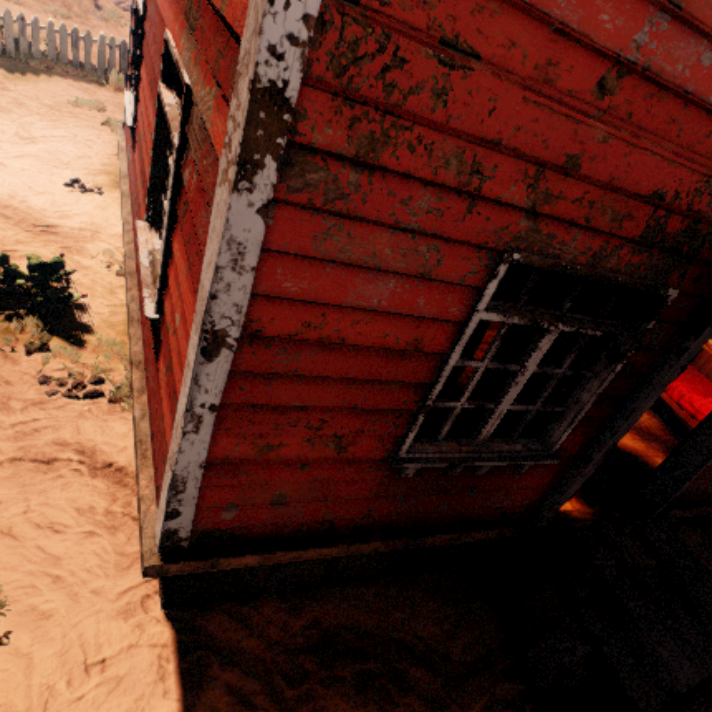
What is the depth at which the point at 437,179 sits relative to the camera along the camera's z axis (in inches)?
90.3

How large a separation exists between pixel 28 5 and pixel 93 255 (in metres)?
13.1

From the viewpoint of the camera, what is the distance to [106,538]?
423cm

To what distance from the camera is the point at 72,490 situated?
449 cm

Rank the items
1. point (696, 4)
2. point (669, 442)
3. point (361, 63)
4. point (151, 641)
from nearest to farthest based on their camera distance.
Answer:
point (361, 63)
point (696, 4)
point (151, 641)
point (669, 442)

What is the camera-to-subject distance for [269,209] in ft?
6.97

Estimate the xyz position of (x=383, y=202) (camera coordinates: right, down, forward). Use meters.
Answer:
(0.12, -0.63, 2.29)

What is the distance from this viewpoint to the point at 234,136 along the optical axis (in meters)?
2.01

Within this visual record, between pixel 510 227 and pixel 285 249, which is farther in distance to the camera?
pixel 510 227

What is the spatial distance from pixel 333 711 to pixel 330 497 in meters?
1.68

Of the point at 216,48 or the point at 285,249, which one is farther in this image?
the point at 216,48

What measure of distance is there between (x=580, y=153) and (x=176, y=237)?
2250 millimetres

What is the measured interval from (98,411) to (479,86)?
15.3 ft

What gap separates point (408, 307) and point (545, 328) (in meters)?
1.03

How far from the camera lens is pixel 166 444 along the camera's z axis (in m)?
3.28

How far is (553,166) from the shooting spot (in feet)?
8.04

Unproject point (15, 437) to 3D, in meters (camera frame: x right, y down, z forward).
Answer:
(-3.00, 0.75, 4.75)

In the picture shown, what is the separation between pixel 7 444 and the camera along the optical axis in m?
4.65

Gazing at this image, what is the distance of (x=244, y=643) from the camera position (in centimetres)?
385

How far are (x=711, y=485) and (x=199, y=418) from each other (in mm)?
5733

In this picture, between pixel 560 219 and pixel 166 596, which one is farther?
pixel 166 596

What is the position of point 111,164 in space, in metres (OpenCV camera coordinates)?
(-4.12, -3.19, 9.52)

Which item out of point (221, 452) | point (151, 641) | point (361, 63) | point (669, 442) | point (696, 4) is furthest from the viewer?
point (669, 442)
